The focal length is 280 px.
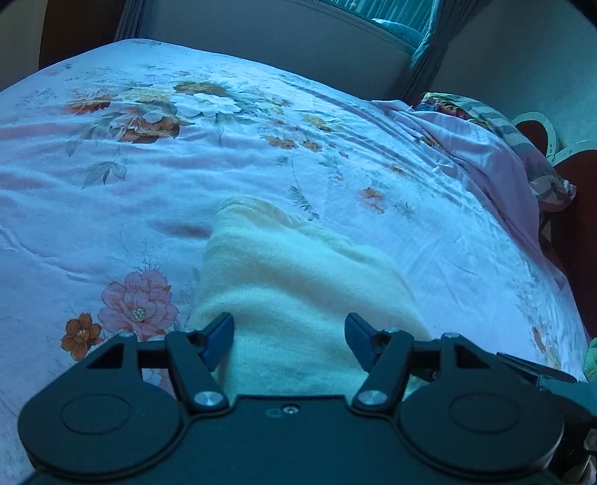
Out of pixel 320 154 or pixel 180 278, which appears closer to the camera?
pixel 180 278

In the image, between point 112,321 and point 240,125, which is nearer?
point 112,321

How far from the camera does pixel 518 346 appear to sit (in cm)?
30.1

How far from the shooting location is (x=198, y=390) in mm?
62

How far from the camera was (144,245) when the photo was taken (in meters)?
0.21

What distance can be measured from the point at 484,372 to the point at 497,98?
2.25 metres

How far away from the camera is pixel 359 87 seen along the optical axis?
5.180ft

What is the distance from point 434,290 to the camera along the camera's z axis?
11.91 inches

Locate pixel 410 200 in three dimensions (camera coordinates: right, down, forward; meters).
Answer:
(0.208, -0.091, 0.448)

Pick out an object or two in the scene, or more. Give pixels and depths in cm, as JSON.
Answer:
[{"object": "floral bedsheet", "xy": [112, 187], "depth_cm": 23.7}, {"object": "cream garment", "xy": [299, 276], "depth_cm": 20.2}]

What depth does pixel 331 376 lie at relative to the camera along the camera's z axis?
0.500 feet

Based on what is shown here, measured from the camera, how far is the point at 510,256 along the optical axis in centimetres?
52.3

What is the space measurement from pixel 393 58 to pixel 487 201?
137.8 cm

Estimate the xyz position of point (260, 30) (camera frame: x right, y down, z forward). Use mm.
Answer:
(-189, -1363, 1294)

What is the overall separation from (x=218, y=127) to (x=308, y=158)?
5.83 inches

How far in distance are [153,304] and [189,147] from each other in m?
0.23

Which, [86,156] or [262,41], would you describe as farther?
[262,41]

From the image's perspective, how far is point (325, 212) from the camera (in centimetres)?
32.8
